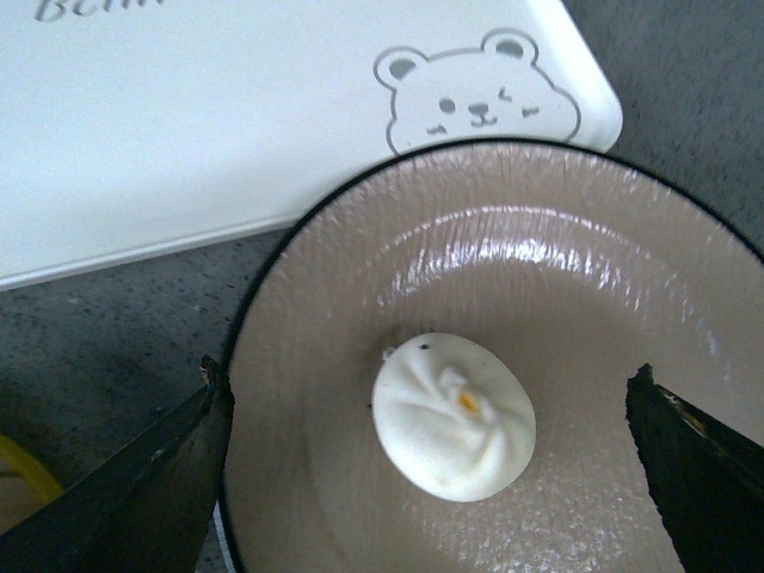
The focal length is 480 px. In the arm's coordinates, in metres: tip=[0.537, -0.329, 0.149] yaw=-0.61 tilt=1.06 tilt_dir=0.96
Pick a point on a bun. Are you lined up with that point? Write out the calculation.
Bun: at (454, 416)
Spot straight below the gripper: (403, 456)
Gap right in the picture: about 0.016 m
Gap up in the picture: about 0.011 m
Picture right, in the arm's axes = (cos(yaw), sin(yaw)) = (cos(-0.61), sin(-0.61)) = (0.820, -0.573)
Picture up, in the arm's axes = (-sin(yaw), cos(yaw)) = (0.573, 0.820)
Move = gap right * picture right + gap up * picture up = 0.016 * (0.820, -0.573) + 0.011 * (0.573, 0.820) = (0.019, 0.000) m
Goal = tip + move = (0.537, -0.329) + (0.019, 0.000) = (0.556, -0.329) m
Distance to move = sqrt(0.019^2 + 0.000^2) = 0.019 m
Lined up (within 0.02 m)? 0.019 < 0.02, so yes
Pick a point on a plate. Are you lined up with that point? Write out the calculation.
Plate: at (561, 239)
Spot straight below the gripper: (403, 456)
Gap right in the picture: about 0.066 m
Gap up in the picture: about 0.086 m
Picture right, in the arm's axes = (cos(yaw), sin(yaw)) = (cos(-0.61), sin(-0.61)) = (0.820, -0.573)
Picture up, in the arm's axes = (-sin(yaw), cos(yaw)) = (0.573, 0.820)
Move = gap right * picture right + gap up * picture up = 0.066 * (0.820, -0.573) + 0.086 * (0.573, 0.820) = (0.103, 0.033) m
Goal = tip + move = (0.537, -0.329) + (0.103, 0.033) = (0.640, -0.296) m
Distance to move = sqrt(0.103^2 + 0.033^2) = 0.108 m
Lined up (within 0.02 m)? 0.108 >= 0.02, so no
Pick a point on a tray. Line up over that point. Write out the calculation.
Tray: at (240, 133)
Spot straight below the gripper: (403, 456)
Gap right in the picture: about -0.084 m
Gap up in the picture: about 0.167 m
Picture right, in the arm's axes = (cos(yaw), sin(yaw)) = (cos(-0.61), sin(-0.61)) = (0.820, -0.573)
Picture up, in the arm's axes = (-sin(yaw), cos(yaw)) = (0.573, 0.820)
Move = gap right * picture right + gap up * picture up = -0.084 * (0.820, -0.573) + 0.167 * (0.573, 0.820) = (0.027, 0.185) m
Goal = tip + move = (0.537, -0.329) + (0.027, 0.185) = (0.564, -0.144) m
Distance to move = sqrt(0.027^2 + 0.185^2) = 0.187 m
Already lined up (within 0.02 m)? 0.187 >= 0.02, so no
